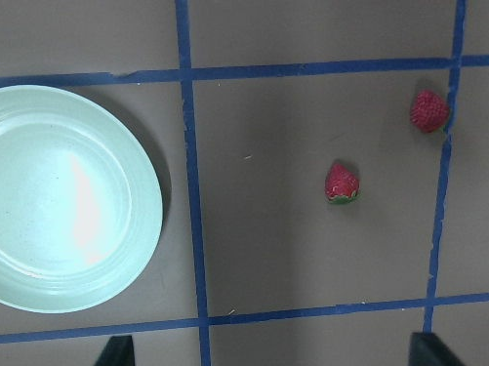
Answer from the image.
Edge to edge, how wide is the small red strawberry at column 430, row 109? [centimeters] Answer in JSON.
Answer: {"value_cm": 3.2}
dist the small red strawberry at column 430, row 109 to the plate at column 40, row 192? [centimeters] Answer in JSON.
Answer: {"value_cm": 34.8}
